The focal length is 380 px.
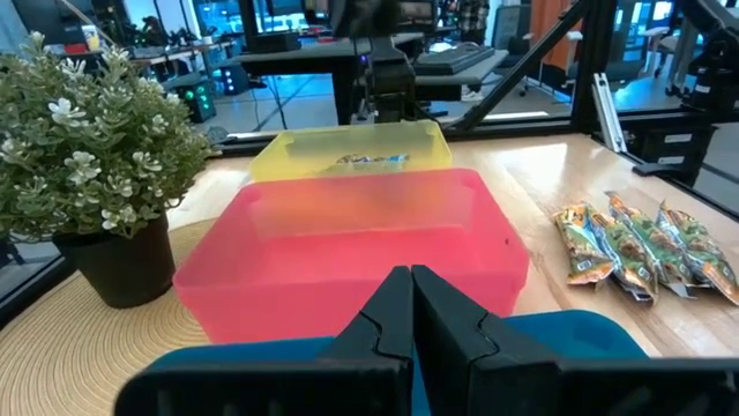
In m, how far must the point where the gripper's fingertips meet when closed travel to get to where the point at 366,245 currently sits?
0.307

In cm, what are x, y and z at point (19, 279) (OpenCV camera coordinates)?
(-36.6, 6.9, 38.3)

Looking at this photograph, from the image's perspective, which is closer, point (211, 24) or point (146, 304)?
point (146, 304)

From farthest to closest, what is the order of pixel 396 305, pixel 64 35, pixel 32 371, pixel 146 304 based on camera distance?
pixel 64 35 → pixel 146 304 → pixel 32 371 → pixel 396 305

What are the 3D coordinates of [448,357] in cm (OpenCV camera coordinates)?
(1.4, 2.7, 7.0)

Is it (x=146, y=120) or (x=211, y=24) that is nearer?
(x=146, y=120)

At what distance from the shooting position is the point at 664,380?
1.36 inches

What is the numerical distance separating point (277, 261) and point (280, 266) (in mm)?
11

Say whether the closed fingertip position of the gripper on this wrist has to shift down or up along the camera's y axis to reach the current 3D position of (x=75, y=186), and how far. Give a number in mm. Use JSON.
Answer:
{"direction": "up", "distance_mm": 37}

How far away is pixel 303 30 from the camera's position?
3.913 feet

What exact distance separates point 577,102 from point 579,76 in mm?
45

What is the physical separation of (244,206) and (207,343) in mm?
150

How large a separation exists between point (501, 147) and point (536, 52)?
0.603 ft

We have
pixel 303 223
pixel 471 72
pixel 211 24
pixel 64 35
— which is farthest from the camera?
pixel 211 24

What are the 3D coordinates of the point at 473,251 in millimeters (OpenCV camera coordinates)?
(104, 40, 384)

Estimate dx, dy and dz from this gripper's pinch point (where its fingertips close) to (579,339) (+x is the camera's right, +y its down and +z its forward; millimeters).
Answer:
(107, 53, 101)

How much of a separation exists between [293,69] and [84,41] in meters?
3.393

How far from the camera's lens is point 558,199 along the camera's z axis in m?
0.481

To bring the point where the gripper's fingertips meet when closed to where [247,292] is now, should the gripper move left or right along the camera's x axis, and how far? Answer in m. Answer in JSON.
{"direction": "left", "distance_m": 0.096}

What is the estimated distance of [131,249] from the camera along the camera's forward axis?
0.320 metres

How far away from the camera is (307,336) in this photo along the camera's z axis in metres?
0.281

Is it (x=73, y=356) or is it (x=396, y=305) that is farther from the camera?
(x=73, y=356)

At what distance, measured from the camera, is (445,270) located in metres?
0.365

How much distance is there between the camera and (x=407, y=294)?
85 mm

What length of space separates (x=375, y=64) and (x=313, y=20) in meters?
0.151

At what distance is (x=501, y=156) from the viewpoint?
63.5 centimetres

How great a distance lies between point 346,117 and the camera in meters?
1.159
